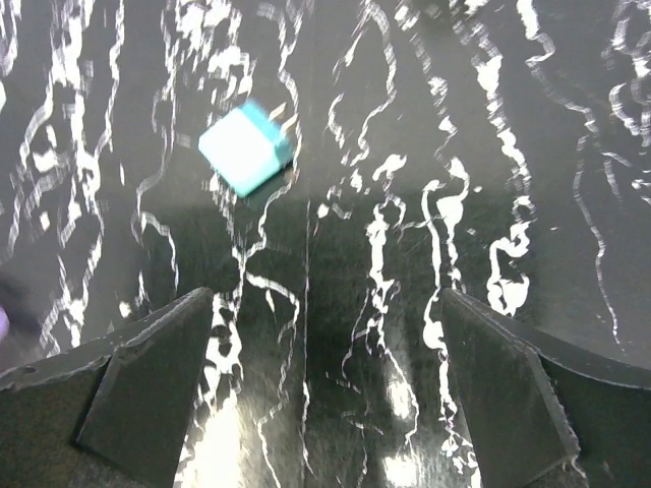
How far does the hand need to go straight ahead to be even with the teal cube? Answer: Along the gripper's pointing direction, the teal cube lies ahead of the fingertips by 12.2 cm.
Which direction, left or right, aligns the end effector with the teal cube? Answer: For alignment with the teal cube, the direction of travel is left.
